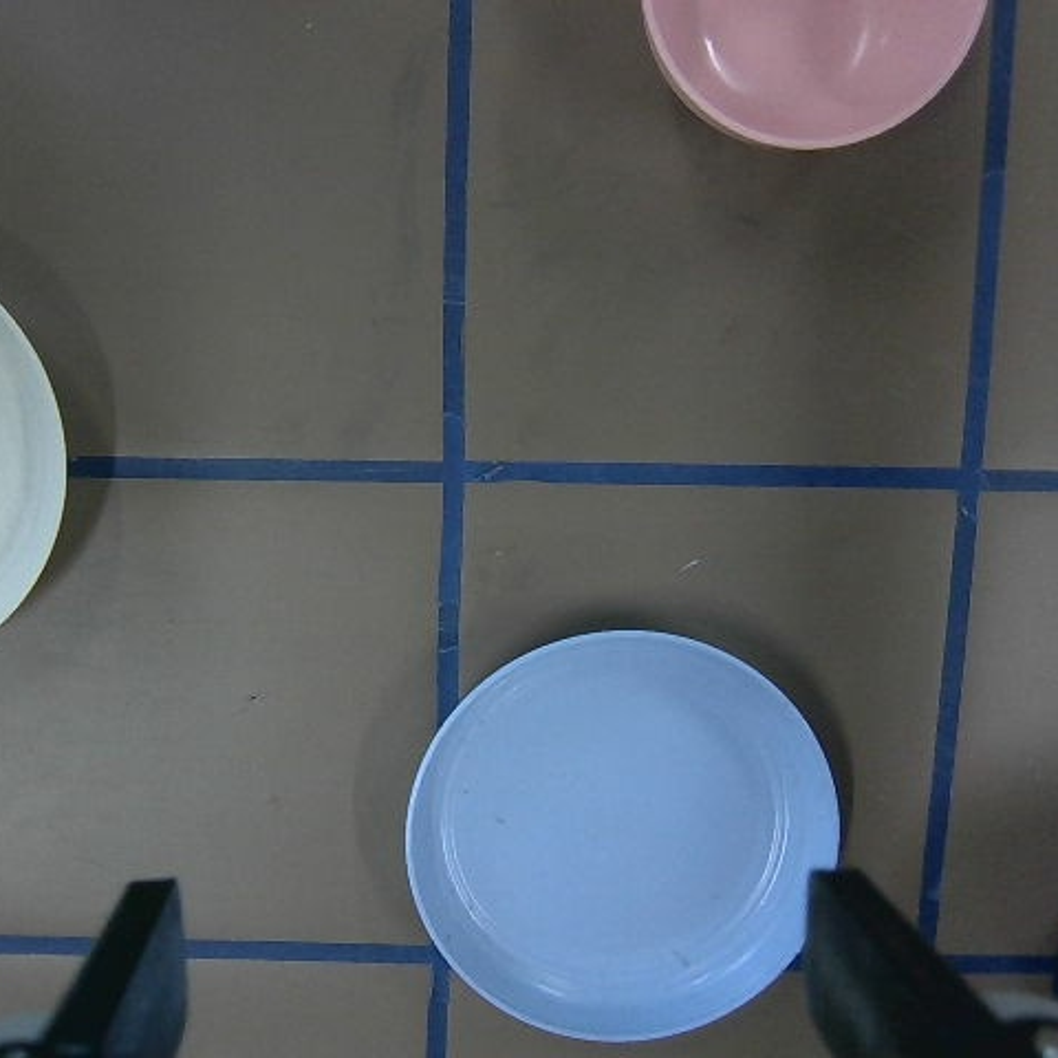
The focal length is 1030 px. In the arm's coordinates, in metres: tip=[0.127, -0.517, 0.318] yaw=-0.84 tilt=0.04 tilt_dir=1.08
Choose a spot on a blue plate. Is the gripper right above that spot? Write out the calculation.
Blue plate: at (622, 834)
Where the gripper would land: (450, 604)
Error right in the picture: about 0.080 m
Error up in the picture: about -0.115 m
Picture right, in the arm's axes = (cos(yaw), sin(yaw)) = (cos(-0.84), sin(-0.84)) = (0.667, -0.745)
Picture up, in the arm's axes = (-sin(yaw), cos(yaw)) = (0.745, 0.667)
Move = error right * picture right + error up * picture up = 0.080 * (0.667, -0.745) + (-0.115) * (0.745, 0.667) = (-0.032, -0.136) m
New position = tip + move = (0.127, -0.517) + (-0.032, -0.136) = (0.095, -0.653) m
Distance to move = sqrt((-0.032)^2 + (-0.136)^2) = 0.140 m
Lined up (within 0.02 m)? 0.140 >= 0.02, so no
